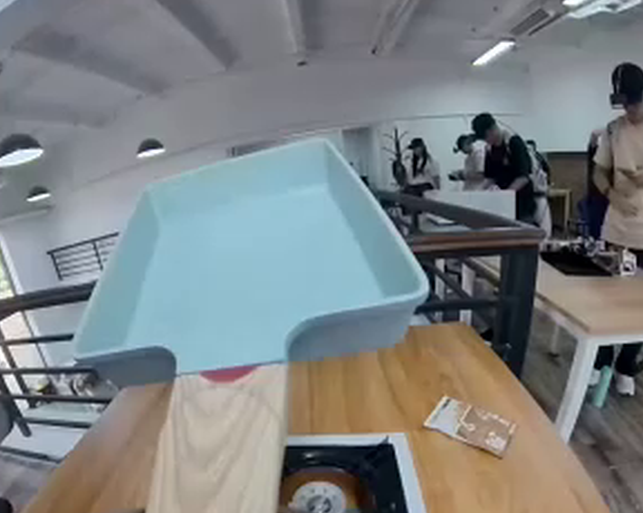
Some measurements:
checking depth order, the point at (106, 68) or the point at (253, 34) nearer the camera?
point at (106, 68)

Is it the case that the point at (121, 308) lies farther from the camera than the point at (228, 246)? Yes or no?
no

What's the depth of the point at (141, 264) in this frame? (Unit: cm)
17.7

Estimate how far from the lens the point at (376, 132) is. (Unit: cm)
647.5

Depth to the point at (155, 242), please. (Unit: cm)
20.1

How far would I have to move to get from the point at (376, 132) to the point at (121, 308) in a straight line? (Unit: cm)
682.8

Between the point at (155, 242) and the point at (106, 68), what's the distance? (Unit: cm)
532.6

I want to know how far the point at (228, 246) is from the point at (253, 34). (Unit: cm)
583.3

